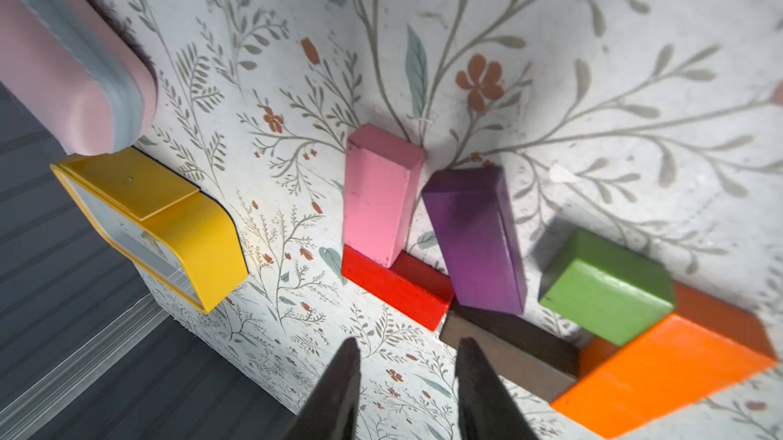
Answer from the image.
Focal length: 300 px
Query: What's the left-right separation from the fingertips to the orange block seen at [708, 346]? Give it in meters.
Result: Looks like 0.09 m right.
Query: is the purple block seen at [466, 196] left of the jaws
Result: No.
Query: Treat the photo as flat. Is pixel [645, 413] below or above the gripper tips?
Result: Pixel [645, 413] appears below the gripper tips in the photo.
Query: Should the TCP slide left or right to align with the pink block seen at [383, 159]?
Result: Left, as far as I can tell.
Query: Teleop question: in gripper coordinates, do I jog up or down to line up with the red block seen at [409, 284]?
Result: Shift down.
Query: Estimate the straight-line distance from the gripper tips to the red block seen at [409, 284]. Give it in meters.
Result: The gap is 0.05 m.
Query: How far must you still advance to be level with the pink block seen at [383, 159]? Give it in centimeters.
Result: 4 cm from the fingertips.
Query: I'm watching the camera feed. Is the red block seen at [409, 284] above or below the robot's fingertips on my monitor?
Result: In the image, the red block seen at [409, 284] is above the robot's fingertips.
